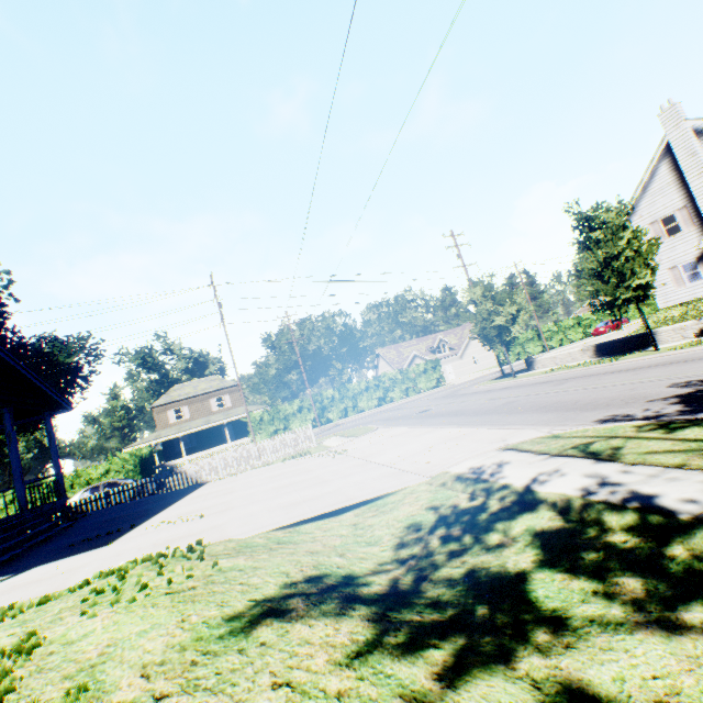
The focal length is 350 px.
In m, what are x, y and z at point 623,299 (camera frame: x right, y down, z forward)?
(11.61, -2.23, 15.02)

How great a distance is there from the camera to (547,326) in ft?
152

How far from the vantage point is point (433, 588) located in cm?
361

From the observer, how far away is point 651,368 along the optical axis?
11938 millimetres

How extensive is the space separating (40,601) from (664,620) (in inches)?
256

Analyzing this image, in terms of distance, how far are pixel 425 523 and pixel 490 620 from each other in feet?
7.68

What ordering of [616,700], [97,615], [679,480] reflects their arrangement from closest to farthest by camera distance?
[616,700], [97,615], [679,480]

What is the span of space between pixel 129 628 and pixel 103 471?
108 feet

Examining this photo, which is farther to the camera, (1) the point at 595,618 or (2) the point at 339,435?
(2) the point at 339,435

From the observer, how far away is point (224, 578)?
3848 mm

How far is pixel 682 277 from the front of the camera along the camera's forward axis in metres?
24.4

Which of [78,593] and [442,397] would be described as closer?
[78,593]

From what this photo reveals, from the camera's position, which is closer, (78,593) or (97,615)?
(97,615)

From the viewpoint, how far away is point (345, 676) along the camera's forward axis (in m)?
2.29

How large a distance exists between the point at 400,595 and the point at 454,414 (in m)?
12.6

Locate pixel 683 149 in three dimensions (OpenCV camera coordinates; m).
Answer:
(21.06, -12.78, 22.28)

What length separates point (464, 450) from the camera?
8.51m

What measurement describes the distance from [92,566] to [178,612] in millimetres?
4750

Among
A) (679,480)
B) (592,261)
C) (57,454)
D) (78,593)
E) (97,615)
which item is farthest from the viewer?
(592,261)

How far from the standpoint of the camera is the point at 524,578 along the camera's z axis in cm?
334

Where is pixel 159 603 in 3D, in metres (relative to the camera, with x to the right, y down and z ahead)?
(-1.89, 2.48, 3.46)

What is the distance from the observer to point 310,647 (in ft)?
8.44

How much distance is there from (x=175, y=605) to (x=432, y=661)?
2432mm
